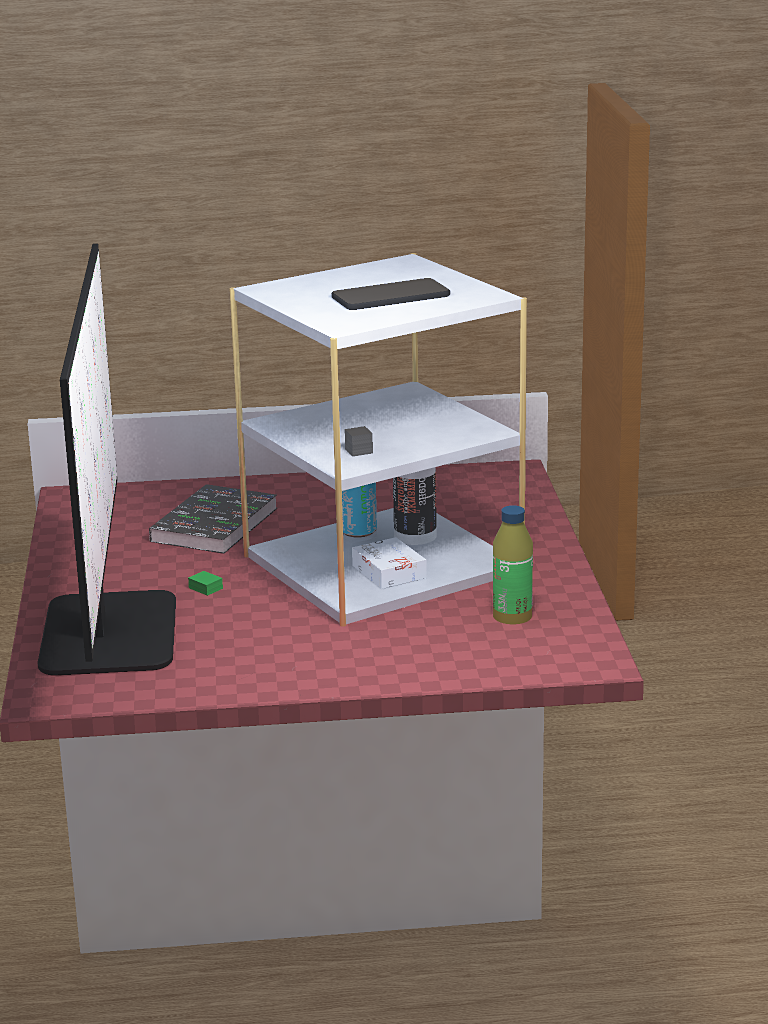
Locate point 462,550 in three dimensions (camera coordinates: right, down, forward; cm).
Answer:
(11.0, 5.4, 271.8)

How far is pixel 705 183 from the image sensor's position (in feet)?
15.91

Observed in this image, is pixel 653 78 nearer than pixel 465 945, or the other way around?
pixel 465 945

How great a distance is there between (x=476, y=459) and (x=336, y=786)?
62.6 centimetres

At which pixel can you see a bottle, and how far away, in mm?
(512,568), 2503 mm

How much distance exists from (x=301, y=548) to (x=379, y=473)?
0.28 m

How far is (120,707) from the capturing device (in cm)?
235.1

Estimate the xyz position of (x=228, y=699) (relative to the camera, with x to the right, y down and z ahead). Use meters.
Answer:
(-0.190, 0.229, 2.363)

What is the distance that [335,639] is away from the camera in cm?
250.6

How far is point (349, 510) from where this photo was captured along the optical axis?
108.22 inches

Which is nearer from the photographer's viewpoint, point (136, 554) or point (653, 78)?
point (136, 554)

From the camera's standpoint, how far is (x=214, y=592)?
8.671 feet

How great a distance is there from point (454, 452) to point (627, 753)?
1.55 meters

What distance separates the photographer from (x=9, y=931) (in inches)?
134.34

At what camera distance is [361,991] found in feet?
10.61

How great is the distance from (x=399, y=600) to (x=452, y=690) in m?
0.24

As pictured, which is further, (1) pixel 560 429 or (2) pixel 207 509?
(1) pixel 560 429

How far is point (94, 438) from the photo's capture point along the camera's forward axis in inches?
94.52
